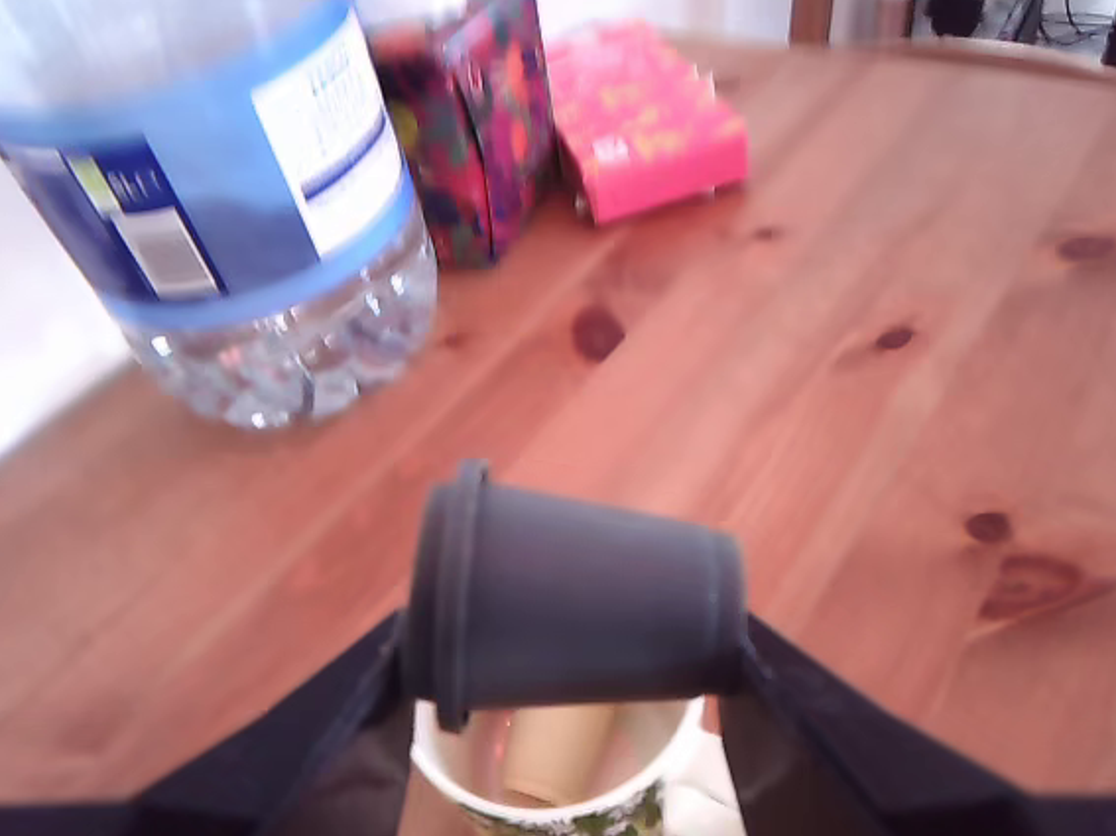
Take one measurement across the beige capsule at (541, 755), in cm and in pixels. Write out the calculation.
Real span ≈ 3.1 cm
Opposite edges: (504, 755), (605, 755)
Span in pixels = 605 − 504 = 101 px
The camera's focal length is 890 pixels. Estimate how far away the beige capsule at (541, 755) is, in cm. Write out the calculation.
Depth = focal length × real span / span in pixels = 890 × 3.1 / 101 = 27.3 cm
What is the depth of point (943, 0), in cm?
111.2
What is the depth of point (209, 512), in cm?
39.8
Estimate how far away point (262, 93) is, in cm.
31.1
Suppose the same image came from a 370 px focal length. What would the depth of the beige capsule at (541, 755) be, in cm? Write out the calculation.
Depth = focal length × real span / span in pixels = 370 × 3.1 / 101 = 11.4 cm
